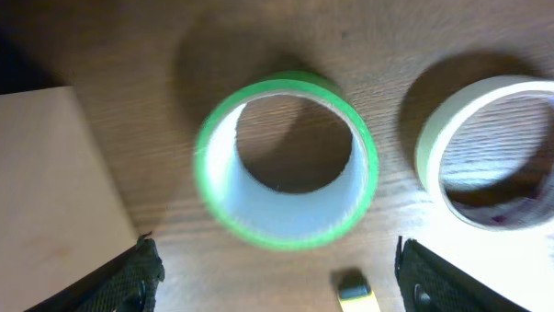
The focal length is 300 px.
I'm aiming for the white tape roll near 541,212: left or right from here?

Right.

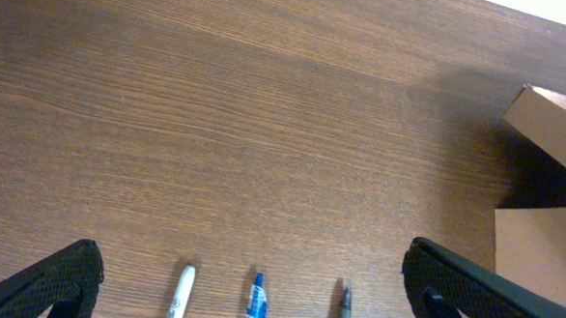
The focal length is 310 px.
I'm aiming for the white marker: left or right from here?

Left.

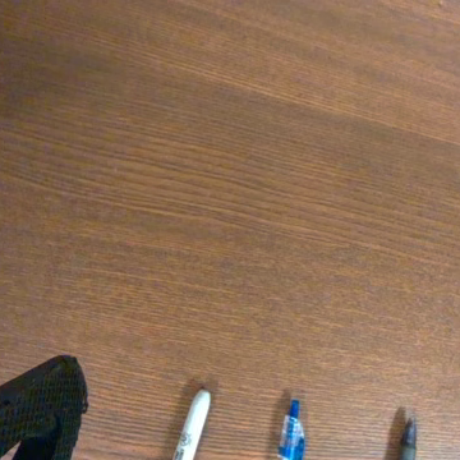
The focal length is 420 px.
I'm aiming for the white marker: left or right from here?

Left.

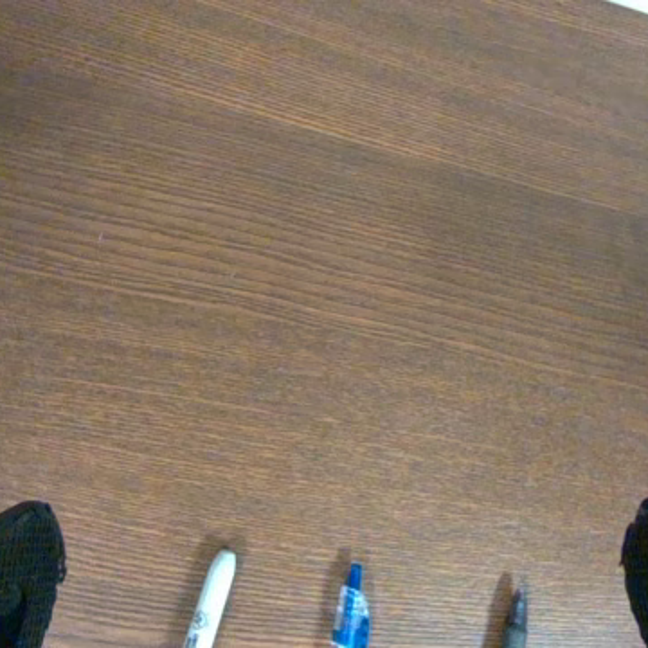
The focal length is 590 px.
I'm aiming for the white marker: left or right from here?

Left.

